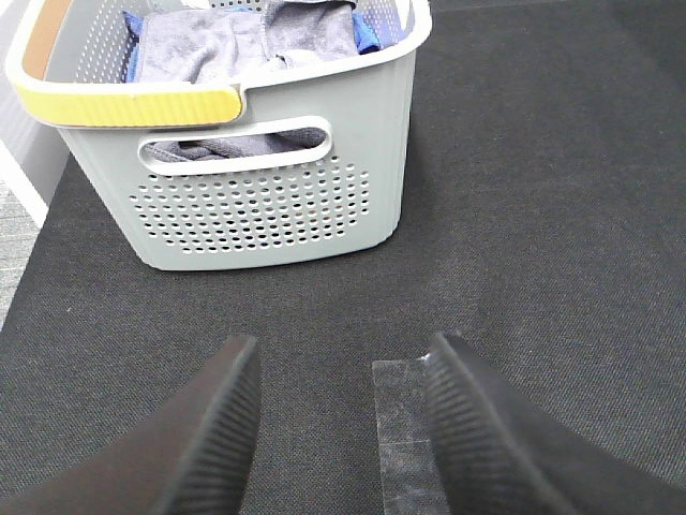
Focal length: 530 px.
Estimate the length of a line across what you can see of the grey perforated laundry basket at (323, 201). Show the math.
True size ≈ 22.1 cm
Opposite edges: (62, 135), (406, 135)
Apparent size = 406 - 62 = 344 px
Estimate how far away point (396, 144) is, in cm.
37.1
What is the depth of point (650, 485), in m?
0.065
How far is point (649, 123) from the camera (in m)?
0.547
